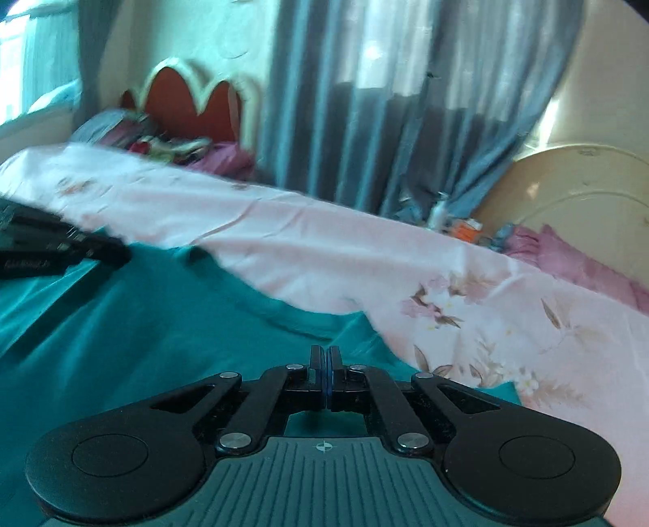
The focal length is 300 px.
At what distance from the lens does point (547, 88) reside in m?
0.752

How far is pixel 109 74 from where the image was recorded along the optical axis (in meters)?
1.311

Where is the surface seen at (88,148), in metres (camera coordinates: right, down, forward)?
(-0.587, -0.328, 0.517)

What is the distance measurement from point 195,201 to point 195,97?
154.0 centimetres

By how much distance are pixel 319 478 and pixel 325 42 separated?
58.29 inches

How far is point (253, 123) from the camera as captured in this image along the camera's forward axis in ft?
4.548

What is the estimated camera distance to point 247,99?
1.331 m

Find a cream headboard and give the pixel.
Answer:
(580,211)

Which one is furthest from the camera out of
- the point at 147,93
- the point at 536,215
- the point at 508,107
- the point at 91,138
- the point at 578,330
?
the point at 147,93

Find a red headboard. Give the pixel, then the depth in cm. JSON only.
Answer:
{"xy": [191, 106], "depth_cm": 141.0}

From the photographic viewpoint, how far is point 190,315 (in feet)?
0.609

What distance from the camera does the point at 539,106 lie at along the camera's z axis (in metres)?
0.811

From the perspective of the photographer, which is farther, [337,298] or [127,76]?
[127,76]

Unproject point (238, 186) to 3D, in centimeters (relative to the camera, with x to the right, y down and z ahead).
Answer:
(-11.5, -12.5, 37.3)

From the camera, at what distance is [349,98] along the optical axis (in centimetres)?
116.7

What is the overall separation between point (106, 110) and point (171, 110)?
0.541 meters

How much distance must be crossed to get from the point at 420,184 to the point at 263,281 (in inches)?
46.51

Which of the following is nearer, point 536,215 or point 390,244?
point 390,244

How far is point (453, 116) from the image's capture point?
1038 millimetres
